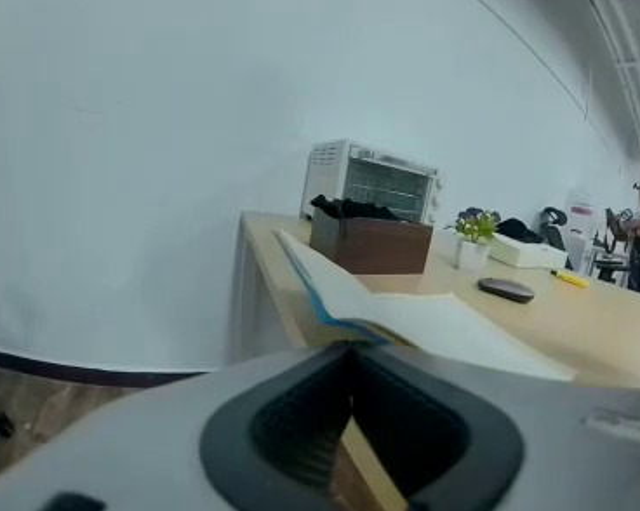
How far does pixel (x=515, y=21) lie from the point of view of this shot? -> 101.2 cm
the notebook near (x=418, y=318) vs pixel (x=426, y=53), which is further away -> Pixel (x=426, y=53)
